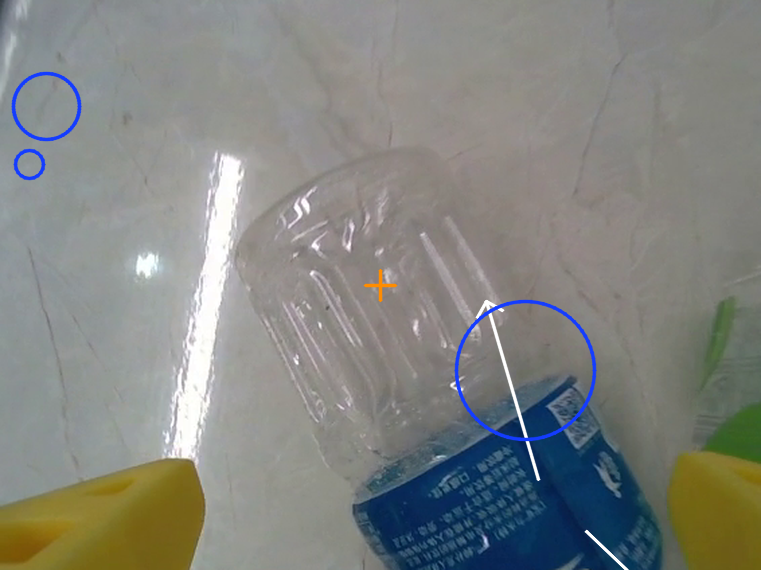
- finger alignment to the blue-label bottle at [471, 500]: right: 0.8 cm; down: 1.6 cm
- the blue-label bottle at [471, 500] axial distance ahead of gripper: 1.0 cm
